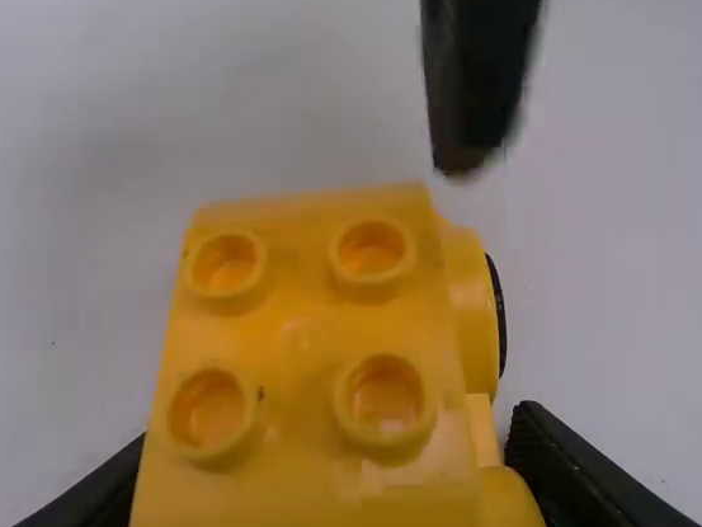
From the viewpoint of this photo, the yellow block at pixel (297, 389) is 2.0 inches away.
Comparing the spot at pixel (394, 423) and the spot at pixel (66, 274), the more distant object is the spot at pixel (66, 274).
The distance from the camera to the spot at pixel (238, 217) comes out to 2.6 inches.
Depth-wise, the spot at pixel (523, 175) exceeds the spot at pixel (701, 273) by 0.8 inches.
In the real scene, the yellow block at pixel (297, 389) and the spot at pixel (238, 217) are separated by 1.0 inches, point to point.
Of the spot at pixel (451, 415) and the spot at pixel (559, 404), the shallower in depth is the spot at pixel (451, 415).
